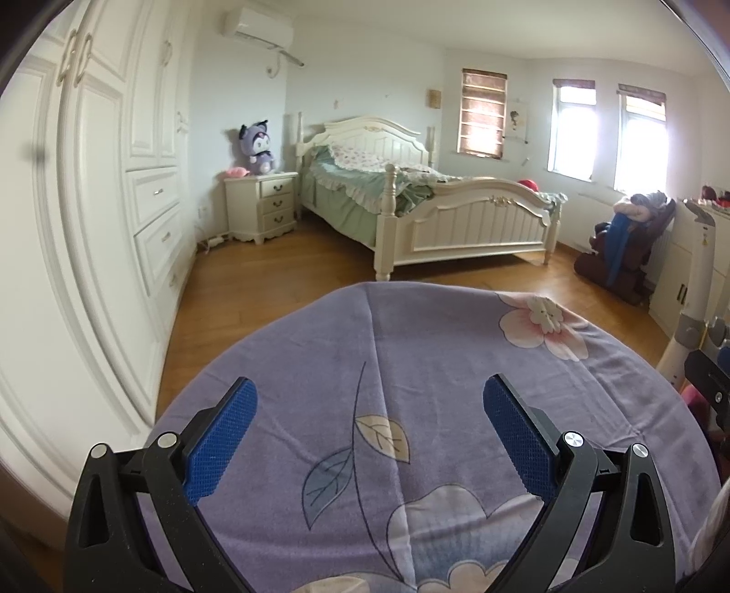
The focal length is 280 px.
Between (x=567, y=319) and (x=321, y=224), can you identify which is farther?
(x=321, y=224)

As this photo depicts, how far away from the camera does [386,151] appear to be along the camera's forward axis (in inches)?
125.76

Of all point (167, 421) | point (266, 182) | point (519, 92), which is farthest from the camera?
point (519, 92)

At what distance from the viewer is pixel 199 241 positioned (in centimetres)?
209.2

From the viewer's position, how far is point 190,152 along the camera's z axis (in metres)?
1.639

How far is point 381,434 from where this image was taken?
184mm

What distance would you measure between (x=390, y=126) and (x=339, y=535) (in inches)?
149.31

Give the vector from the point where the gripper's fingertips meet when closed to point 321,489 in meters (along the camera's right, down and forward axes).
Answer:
(-0.027, 0.077, 0.012)

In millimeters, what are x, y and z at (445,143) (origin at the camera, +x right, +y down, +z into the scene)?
(1127, -2276, 3440)

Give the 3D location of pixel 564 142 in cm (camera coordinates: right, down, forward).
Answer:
(251.4, -205.8, 248.8)

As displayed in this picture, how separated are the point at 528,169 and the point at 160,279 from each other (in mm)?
4036

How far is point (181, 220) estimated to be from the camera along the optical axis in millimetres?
1446

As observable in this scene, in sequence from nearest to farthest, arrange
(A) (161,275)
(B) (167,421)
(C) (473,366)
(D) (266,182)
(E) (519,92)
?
(B) (167,421) < (C) (473,366) < (A) (161,275) < (D) (266,182) < (E) (519,92)

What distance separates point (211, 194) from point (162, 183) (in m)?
1.191

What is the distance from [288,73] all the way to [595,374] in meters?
3.579

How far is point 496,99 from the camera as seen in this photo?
2886 mm

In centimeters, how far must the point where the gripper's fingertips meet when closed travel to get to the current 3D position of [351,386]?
9.7

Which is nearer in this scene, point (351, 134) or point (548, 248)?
point (548, 248)

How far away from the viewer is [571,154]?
2448 millimetres

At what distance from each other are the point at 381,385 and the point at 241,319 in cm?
125.2

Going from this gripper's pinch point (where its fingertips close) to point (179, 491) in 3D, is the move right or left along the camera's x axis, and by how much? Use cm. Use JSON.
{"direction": "left", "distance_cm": 4.3}

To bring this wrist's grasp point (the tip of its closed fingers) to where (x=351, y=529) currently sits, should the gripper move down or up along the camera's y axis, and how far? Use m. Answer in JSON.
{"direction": "down", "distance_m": 0.092}

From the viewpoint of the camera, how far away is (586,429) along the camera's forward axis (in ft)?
0.562

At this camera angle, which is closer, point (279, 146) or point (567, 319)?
point (567, 319)

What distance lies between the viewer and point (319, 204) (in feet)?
7.873

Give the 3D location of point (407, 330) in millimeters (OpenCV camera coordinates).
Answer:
(42, 28, 290)

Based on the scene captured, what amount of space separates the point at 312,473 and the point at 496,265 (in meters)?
2.301
